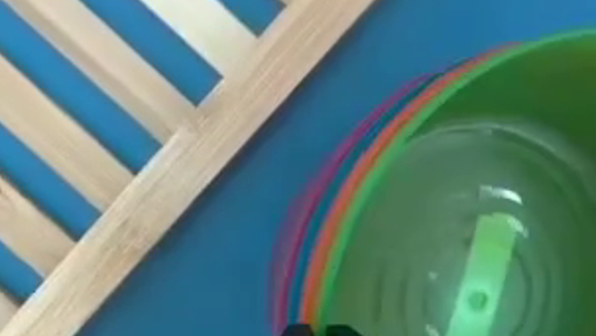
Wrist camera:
The real-world distance between pixel [67, 93] and pixel [156, 2] is approximately 0.04 meters.
Pixel [260, 136] and pixel [26, 28] are 0.08 meters apart.
Pixel [156, 2] lies at roughly 0.19 meters from the camera.
From pixel [134, 118] to pixel [256, 114] it is 0.04 meters.
The distance between the lens and pixel [309, 89] is 0.20 meters.
From the lens, pixel [256, 114] is about 0.18 meters away.
Along the camera's viewing axis, pixel [67, 93] is 0.19 meters out.
